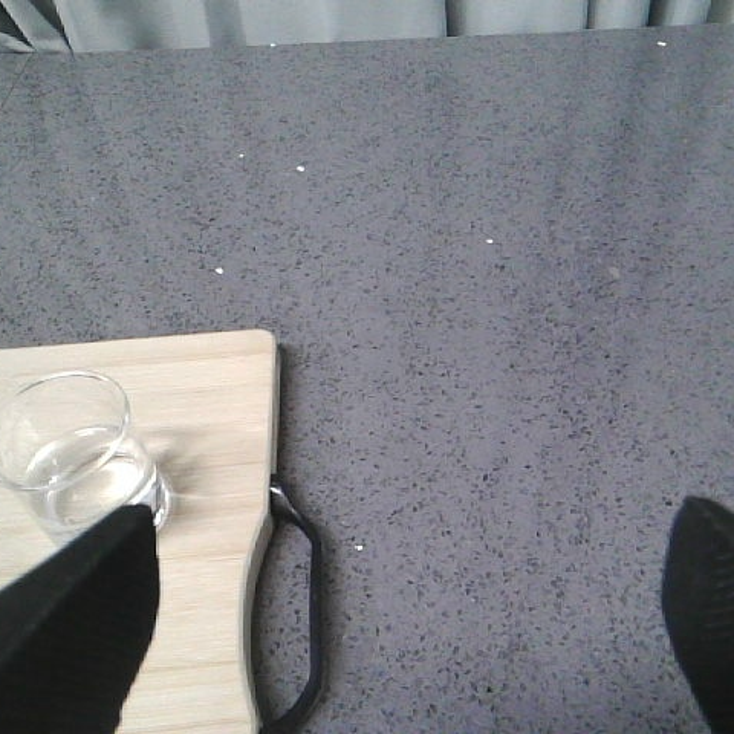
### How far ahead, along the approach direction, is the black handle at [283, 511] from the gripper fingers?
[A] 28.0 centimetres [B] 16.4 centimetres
[B]

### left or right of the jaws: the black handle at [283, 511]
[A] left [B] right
[A]

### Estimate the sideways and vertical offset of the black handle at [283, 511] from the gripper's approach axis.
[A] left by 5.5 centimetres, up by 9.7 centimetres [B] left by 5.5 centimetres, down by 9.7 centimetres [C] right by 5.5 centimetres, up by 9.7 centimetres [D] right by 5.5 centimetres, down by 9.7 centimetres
[B]

